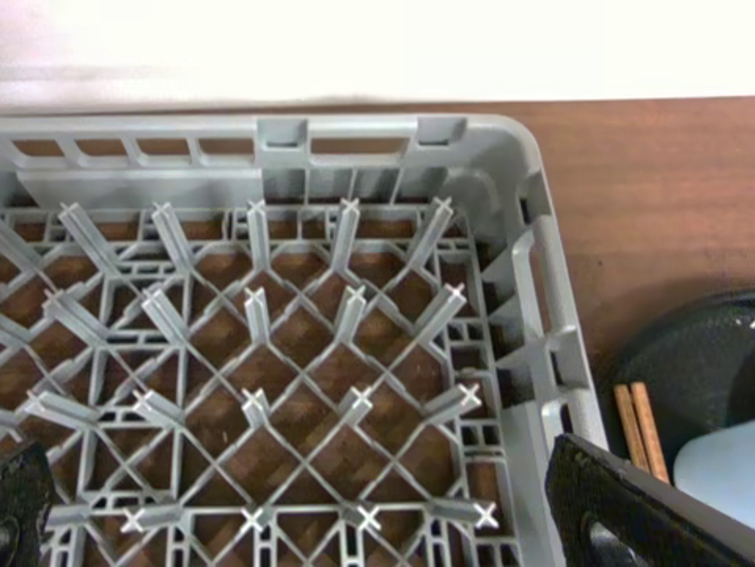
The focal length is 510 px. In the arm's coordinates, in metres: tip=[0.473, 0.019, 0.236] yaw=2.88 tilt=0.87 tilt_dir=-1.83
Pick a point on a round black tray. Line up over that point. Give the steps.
Round black tray: pixel (716, 356)
Going straight down, the gripper lands at: (298, 496)
Gap right in the picture: about 0.289 m
Gap up in the picture: about 0.092 m
Picture right, in the arm's axes = (cos(yaw), sin(yaw)) = (cos(2.88), sin(2.88)) = (-0.966, 0.259)
Picture up, in the arm's axes = (-sin(yaw), cos(yaw)) = (-0.259, -0.966)
Move = gap right * picture right + gap up * picture up = 0.289 * (-0.966, 0.259) + 0.092 * (-0.259, -0.966) = (-0.303, -0.014) m
New position = tip + move = (0.473, 0.019) + (-0.303, -0.014) = (0.170, 0.005) m
Length of the move = sqrt((-0.303)^2 + (-0.014)^2) = 0.303 m
Lined up before moving (within 0.02 m)? 0.303 >= 0.02, so no
